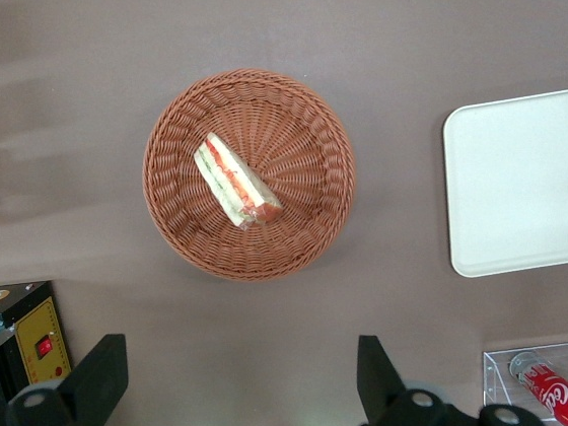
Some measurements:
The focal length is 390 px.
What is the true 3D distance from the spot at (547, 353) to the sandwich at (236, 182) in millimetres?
593

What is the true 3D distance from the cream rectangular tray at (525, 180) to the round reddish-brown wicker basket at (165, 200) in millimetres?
540

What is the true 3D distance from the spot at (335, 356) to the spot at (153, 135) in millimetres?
455

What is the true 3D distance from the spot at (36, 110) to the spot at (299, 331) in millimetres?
529

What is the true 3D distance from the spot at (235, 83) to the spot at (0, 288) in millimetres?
488

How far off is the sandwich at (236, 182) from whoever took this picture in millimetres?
495

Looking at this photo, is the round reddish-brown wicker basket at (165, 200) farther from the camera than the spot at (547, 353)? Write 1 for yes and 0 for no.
0

